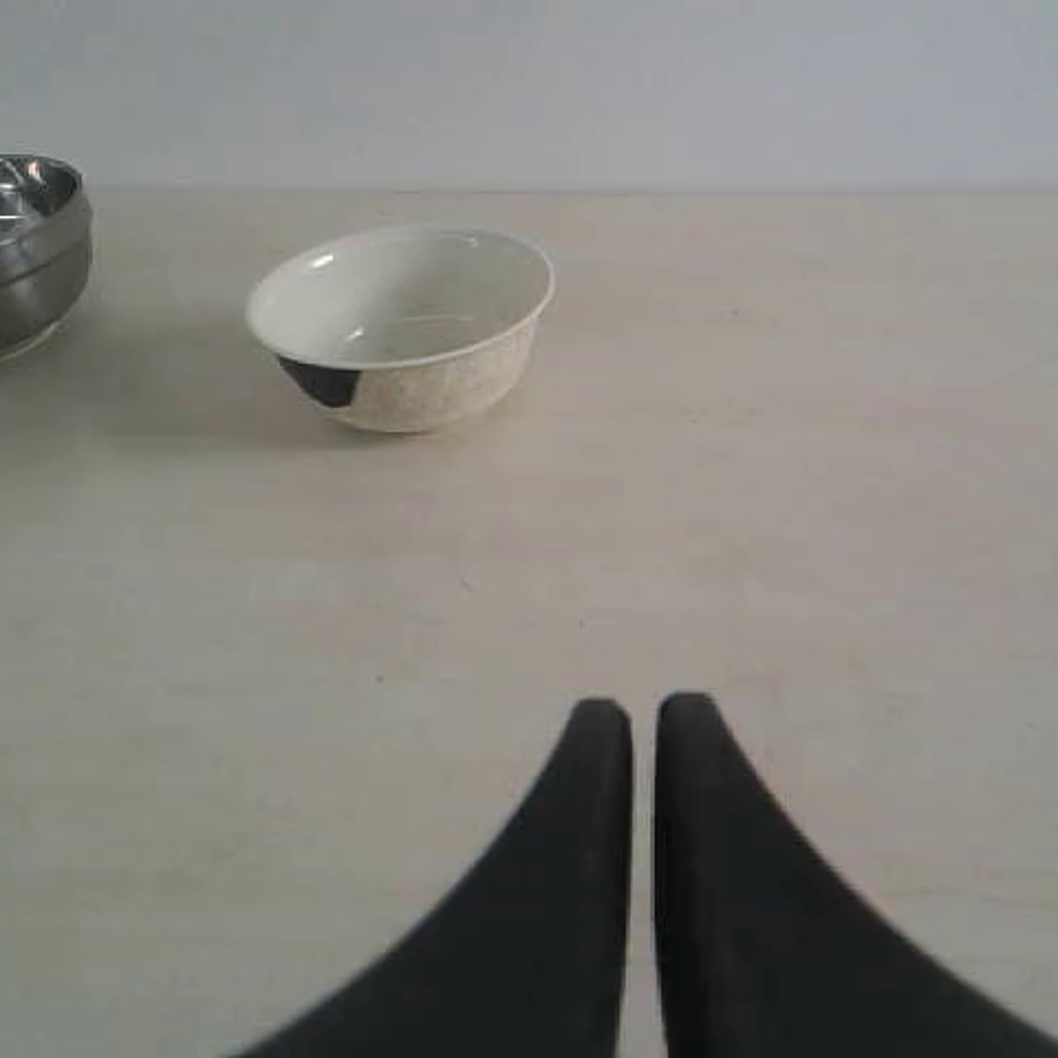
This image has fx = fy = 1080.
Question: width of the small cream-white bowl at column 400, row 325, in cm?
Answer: 11.1 cm

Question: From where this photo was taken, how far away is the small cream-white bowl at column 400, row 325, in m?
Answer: 0.503 m

